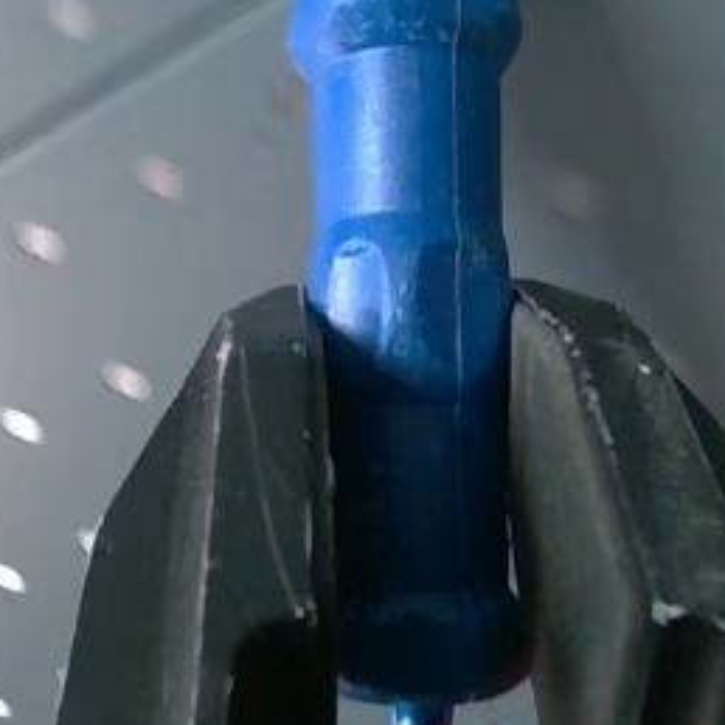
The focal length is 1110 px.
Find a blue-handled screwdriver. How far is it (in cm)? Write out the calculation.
Pixel: (406, 108)
Edge pixels: (310, 305), (509, 303)
Size in pixels = √((509 - 310)² + (305 - 303)²) = 199 px
Real size ≈ 1.7 cm
Distance = focal length · real size / size in pixels = 1110 · 1.7 / 199 = 9.5 cm
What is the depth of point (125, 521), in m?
0.07
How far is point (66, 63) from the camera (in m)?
0.15
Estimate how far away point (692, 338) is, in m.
0.13
